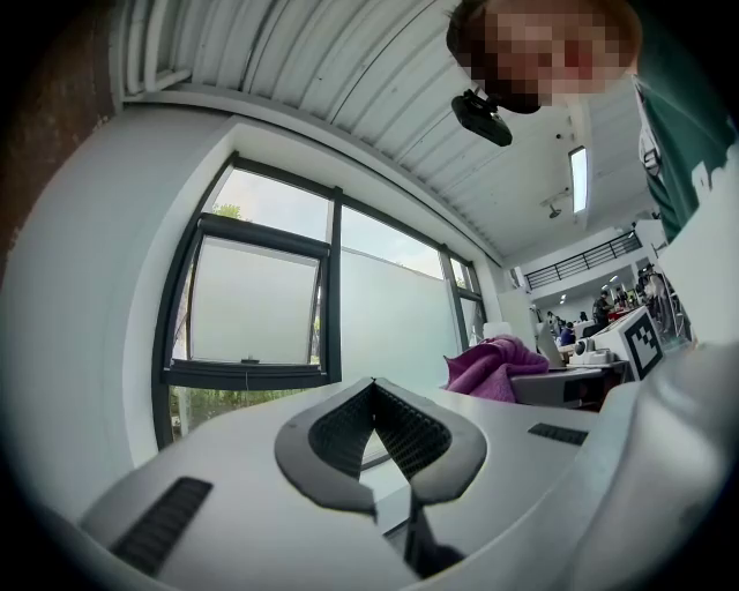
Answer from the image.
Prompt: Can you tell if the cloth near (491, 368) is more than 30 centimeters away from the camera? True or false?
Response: False.

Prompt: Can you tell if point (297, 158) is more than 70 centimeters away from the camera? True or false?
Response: True.

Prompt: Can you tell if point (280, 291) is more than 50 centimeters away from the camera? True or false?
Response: True.

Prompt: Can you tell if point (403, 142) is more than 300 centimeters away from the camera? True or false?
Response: False.

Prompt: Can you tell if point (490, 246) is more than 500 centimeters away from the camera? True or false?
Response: False.

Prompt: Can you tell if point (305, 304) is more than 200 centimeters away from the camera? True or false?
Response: False.

